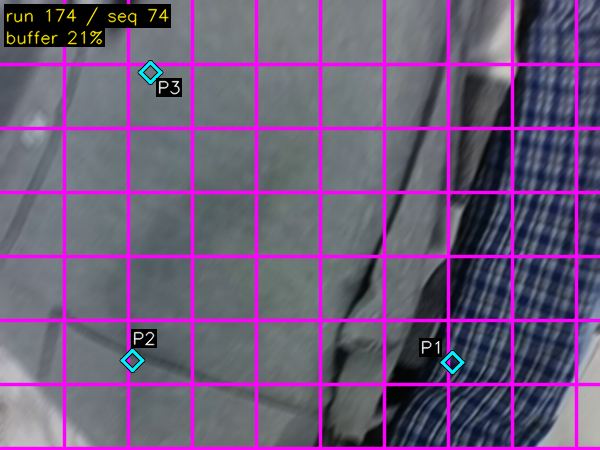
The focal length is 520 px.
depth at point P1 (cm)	15.1
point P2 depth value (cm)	12.1
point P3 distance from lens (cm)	12.7
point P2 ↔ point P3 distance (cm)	7.4
